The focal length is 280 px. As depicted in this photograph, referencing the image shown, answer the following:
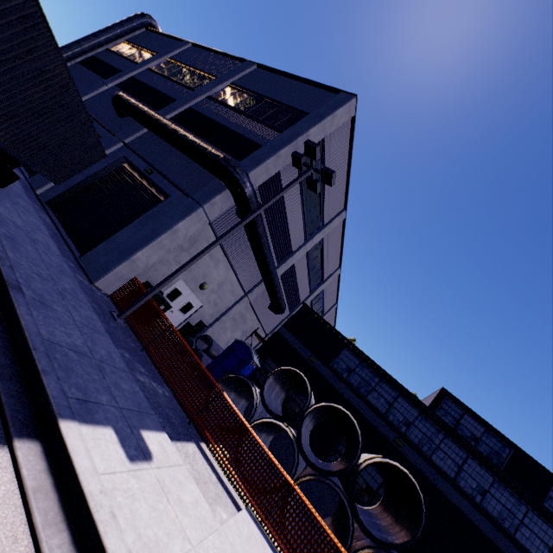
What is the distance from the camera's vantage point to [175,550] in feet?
11.6

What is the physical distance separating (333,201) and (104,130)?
1493 cm

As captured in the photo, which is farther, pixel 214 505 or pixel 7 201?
pixel 7 201

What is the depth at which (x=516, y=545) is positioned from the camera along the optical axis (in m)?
11.8

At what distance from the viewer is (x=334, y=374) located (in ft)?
53.8

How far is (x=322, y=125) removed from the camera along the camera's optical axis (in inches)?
541

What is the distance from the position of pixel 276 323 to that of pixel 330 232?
9406 millimetres

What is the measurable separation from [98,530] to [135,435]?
2.04 metres

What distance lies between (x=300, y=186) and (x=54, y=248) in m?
11.7

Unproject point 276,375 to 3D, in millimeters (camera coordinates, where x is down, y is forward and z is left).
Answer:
(4280, 11961, -19)

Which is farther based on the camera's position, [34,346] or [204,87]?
[204,87]

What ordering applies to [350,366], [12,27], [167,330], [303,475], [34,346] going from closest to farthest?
1. [34,346]
2. [12,27]
3. [303,475]
4. [167,330]
5. [350,366]

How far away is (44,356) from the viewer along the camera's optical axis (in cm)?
420

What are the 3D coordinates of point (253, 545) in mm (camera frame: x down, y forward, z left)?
(5270, 5414, 448)

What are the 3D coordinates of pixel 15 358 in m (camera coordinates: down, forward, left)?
(1.18, 4.00, 3.78)

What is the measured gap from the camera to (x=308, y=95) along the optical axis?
50.4 feet

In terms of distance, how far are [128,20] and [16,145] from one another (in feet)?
82.9

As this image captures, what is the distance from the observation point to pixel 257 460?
719 cm

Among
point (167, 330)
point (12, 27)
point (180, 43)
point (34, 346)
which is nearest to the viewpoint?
point (34, 346)

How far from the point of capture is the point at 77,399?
414cm

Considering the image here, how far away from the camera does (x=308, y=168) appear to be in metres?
12.2

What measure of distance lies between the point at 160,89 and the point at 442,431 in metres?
26.6
